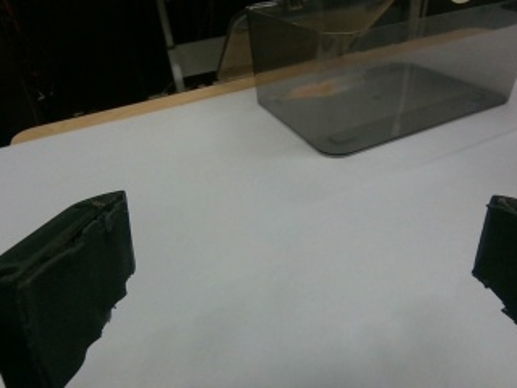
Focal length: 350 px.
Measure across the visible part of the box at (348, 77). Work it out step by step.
True span ≈ 25.2 cm
Opposite edges: (256, 77), (514, 77)
Apparent span = 514 − 256 = 258 px
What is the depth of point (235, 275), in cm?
20.5
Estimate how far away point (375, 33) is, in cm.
24.4
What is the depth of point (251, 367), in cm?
16.1
